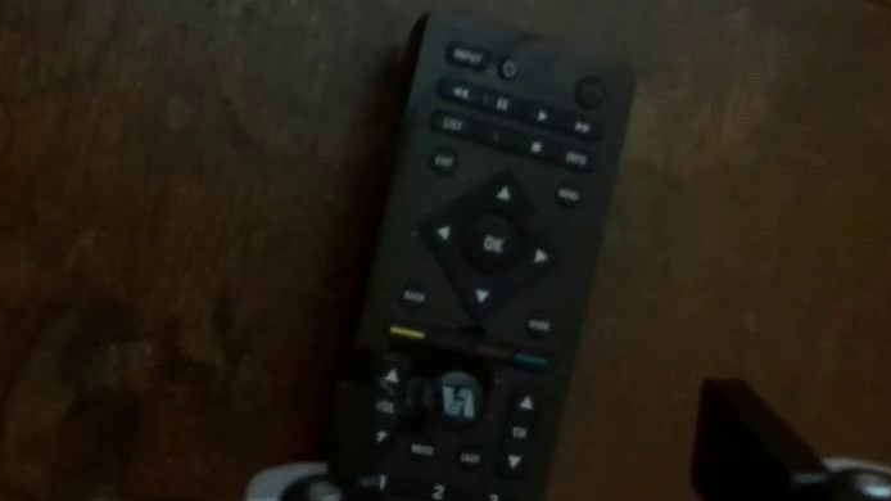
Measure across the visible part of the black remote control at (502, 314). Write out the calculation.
Physical size ≈ 5.2 cm
Edges: (369, 284), (578, 331)
Size in the image = √((578 - 369)² + (331 - 284)²) = 214 px
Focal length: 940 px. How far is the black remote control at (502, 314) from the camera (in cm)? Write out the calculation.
Distance = focal length · physical size / size in the image = 940 · 5.2 / 214 = 22.8 cm
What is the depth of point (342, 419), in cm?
14.8
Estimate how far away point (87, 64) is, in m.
0.221
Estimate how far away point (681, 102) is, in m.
0.259
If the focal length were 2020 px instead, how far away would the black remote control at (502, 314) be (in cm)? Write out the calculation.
Distance = focal length · physical size / size in the image = 2020 · 5.2 / 214 = 49.1 cm
